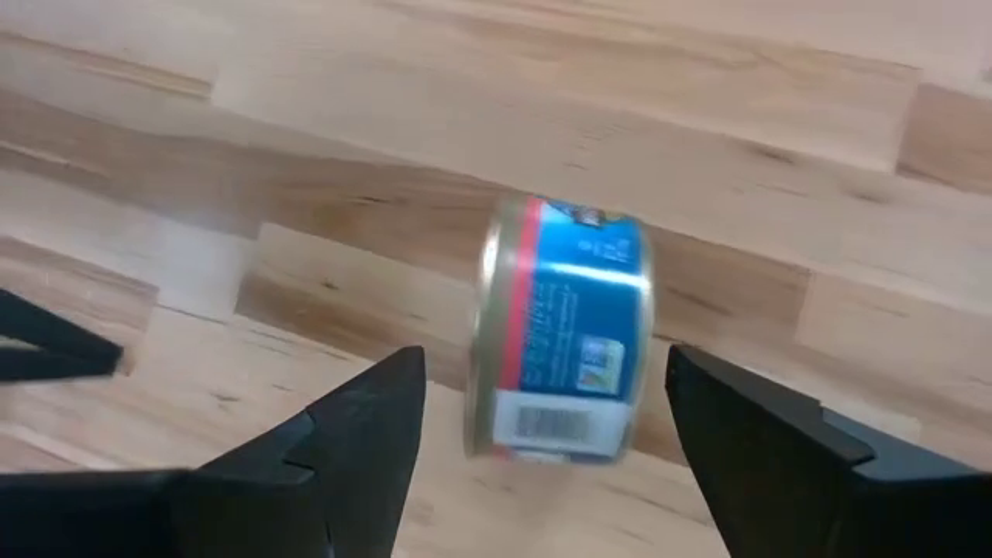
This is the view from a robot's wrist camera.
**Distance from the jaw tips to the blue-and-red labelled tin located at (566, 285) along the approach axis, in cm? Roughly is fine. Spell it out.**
two centimetres

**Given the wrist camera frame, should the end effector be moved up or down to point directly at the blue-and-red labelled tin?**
up

